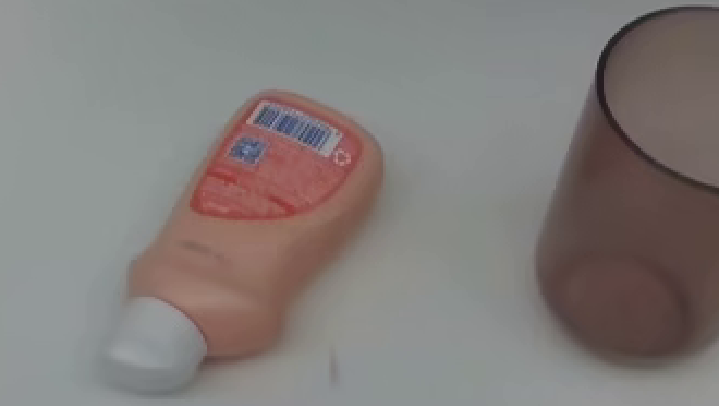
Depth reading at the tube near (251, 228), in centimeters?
41 cm
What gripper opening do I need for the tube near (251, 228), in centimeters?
5 cm
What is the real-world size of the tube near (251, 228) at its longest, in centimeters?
12 cm
